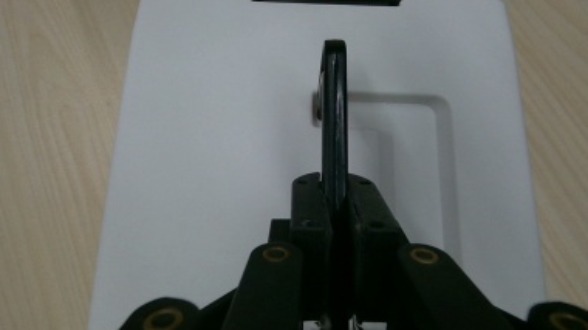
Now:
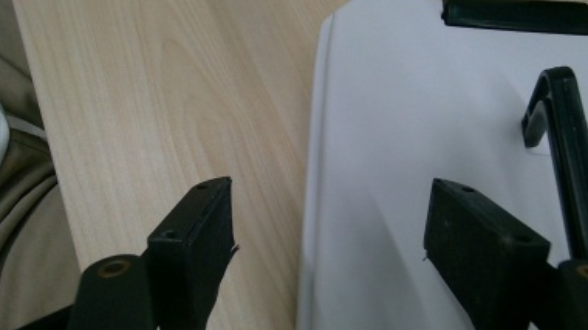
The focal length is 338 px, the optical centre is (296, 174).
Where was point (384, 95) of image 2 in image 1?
[190, 78]
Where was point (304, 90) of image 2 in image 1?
hidden
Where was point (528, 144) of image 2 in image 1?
[317, 117]
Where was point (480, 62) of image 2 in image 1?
[282, 40]
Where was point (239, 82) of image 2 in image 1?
[95, 70]
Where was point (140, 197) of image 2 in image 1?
[12, 177]
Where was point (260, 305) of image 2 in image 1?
hidden
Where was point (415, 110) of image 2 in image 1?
[216, 91]
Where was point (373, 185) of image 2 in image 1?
[172, 160]
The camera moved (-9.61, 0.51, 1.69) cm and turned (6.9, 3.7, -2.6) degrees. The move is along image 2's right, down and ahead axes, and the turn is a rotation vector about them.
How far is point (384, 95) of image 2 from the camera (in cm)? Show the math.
Match in image 1: (190, 78)
Lens distortion: small
Without the rotation = (190, 78) rotated by (-6.9, -3.7, 2.6) degrees = (172, 114)
Parallax in x = 172 - 384 = -212 px
Pixels from centre = 172 - 296 = -124 px
Depth = (focal length × move right - pixels from centre × move ahead) / parallax = (338 × (-9.61) - (-124) × 1.69) / (-212) = (-3248.18 - (-209.56)) / (-212) = -3038.62 / (-212) = 14.3 cm
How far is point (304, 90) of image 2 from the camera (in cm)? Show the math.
Match in image 1: hidden, so can't triangulate
Estimated depth ≈ 17.3 cm
